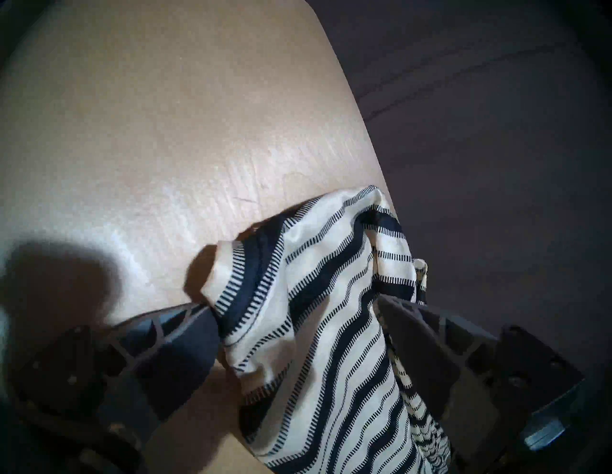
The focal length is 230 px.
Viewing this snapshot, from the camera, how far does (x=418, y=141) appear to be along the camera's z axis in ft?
2.358

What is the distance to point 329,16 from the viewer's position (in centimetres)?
68.3

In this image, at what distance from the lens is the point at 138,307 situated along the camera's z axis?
3.35 inches

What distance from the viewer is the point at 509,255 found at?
2.207ft

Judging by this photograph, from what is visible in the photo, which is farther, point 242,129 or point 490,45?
point 490,45

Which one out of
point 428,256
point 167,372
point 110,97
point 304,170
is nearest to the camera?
point 167,372

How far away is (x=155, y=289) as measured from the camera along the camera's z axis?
0.092 m

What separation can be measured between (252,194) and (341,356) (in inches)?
4.70

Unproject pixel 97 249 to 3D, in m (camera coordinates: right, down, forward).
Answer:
(-0.078, 0.005, 0.078)

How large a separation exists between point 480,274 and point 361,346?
82.3 centimetres

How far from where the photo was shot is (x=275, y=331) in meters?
0.104

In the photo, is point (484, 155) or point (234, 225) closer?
point (234, 225)

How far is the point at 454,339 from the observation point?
7.1 centimetres

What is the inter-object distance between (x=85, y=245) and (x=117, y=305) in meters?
0.026

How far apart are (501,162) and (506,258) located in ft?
1.035

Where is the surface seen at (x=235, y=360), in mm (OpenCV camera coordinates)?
(-29, 54, 96)

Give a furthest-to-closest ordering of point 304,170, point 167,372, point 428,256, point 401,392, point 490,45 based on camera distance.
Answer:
point 428,256 > point 490,45 > point 401,392 > point 304,170 > point 167,372

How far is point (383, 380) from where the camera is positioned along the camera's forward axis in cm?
19.1

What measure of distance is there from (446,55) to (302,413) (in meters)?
0.876

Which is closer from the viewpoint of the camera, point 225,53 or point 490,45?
point 225,53

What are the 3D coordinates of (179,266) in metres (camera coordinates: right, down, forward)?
(-0.055, 0.014, 0.101)

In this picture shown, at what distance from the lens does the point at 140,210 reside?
0.092 metres

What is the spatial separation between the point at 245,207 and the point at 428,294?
3.174 feet
